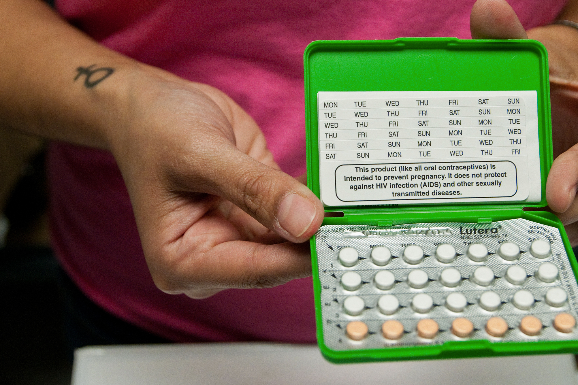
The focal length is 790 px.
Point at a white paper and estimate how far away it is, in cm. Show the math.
Position in the image: (428, 147)
Edge pixels: (317, 146), (539, 147)
Apparent size = √((539 - 317)² + (147 - 146)²) = 222 px
Actual size ≈ 7.5 cm
Depth = focal length × actual size / apparent size = 790 × 7.5 / 222 = 26.7 cm
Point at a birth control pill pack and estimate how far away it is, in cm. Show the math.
Position in the image: (437, 203)
Edge pixels: (393, 40), (478, 354)
Apparent size = √((478 - 393)² + (354 - 40)²) = 325 px
Actual size ≈ 10.9 cm
Depth = focal length × actual size / apparent size = 790 × 10.9 / 325 = 26.5 cm
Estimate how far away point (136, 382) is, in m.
0.308
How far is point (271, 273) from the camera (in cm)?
25.6
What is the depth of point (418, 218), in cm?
26.6
